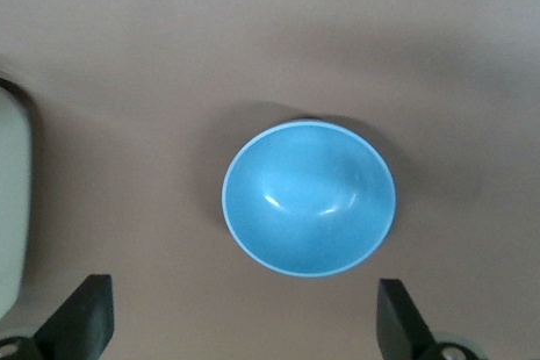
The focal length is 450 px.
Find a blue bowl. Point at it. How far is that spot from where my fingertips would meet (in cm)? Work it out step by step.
Where the fingertips would meet: at (246, 302), depth: about 16.4 cm
Blue bowl: at (308, 192), depth: about 39.5 cm
Ahead = object depth - fingertip depth = 39.5 - 16.4 = 23.1 cm
Right of the fingertips: about 4.0 cm
Down from the fingertips: about -1.0 cm
Distance = sqrt(ahead^2 + right^2 + down^2) = sqrt(23.1^2 + 4.0^2 + (-1.0)^2) = 23.5 cm
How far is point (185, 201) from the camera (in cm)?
41.9
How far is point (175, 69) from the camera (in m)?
0.380
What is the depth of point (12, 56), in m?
0.383
